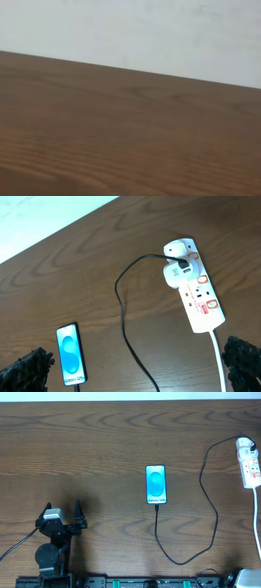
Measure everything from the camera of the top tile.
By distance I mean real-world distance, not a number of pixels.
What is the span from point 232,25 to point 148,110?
0.828ft

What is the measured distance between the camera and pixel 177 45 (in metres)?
0.59

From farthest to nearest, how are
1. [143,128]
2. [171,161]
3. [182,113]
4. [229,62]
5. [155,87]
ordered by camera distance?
[229,62]
[155,87]
[182,113]
[143,128]
[171,161]

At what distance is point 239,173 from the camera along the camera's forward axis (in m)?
0.36

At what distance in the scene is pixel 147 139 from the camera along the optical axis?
406 mm

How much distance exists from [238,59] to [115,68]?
26.4 centimetres

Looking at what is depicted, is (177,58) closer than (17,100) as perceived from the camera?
No

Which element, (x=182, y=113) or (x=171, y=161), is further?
(x=182, y=113)

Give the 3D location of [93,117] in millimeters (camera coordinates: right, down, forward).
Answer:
(-58, 31, 439)

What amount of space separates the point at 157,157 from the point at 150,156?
0.034 feet

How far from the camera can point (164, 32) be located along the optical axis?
1.895 feet

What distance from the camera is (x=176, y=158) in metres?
0.37

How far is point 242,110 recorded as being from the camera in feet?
1.70

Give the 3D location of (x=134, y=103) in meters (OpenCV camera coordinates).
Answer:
(0.008, 0.010, 0.493)

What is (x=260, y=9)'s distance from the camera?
0.54m

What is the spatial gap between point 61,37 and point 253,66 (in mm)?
416

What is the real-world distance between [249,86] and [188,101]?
184 mm

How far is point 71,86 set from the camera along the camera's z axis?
1.706 feet

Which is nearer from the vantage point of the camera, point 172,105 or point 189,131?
point 189,131

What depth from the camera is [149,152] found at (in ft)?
1.24

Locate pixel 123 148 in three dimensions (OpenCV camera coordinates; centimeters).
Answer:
(-0.9, 7.0, 38.1)

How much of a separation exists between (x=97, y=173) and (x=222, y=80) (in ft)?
1.30

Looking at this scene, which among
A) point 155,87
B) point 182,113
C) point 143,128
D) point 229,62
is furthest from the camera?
point 229,62
